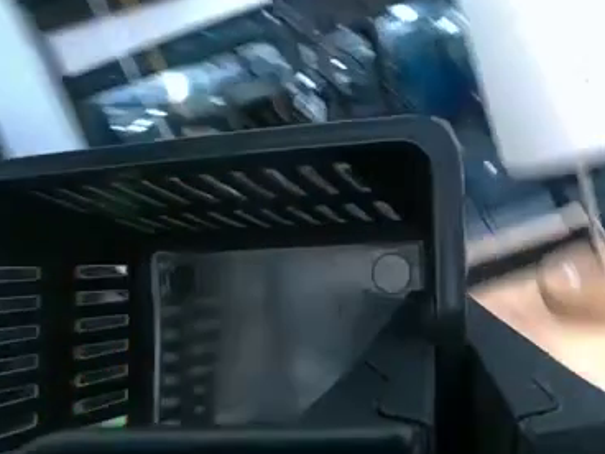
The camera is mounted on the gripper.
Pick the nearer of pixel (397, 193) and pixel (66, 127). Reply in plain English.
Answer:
Checking pixel (397, 193) against pixel (66, 127), the one with less depth is pixel (397, 193).
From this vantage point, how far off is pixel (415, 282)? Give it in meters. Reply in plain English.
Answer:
The camera sees pixel (415, 282) at a depth of 0.150 m.
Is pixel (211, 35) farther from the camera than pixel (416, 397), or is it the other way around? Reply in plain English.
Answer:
Of pixel (211, 35) and pixel (416, 397), the one sitting further away is pixel (211, 35).
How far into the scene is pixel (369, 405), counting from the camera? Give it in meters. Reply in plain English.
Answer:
Along the camera's viewing axis, pixel (369, 405) is 0.061 m out.
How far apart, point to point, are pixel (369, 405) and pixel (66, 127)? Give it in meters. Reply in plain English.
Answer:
The 3D distance between pixel (369, 405) and pixel (66, 127) comes to 3.740 m.
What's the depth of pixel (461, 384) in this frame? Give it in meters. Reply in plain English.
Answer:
The z-distance from the camera to pixel (461, 384) is 0.080 m.
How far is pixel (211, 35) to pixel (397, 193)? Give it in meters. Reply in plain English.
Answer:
The Euclidean distance from pixel (211, 35) to pixel (397, 193) measures 3.540 m.
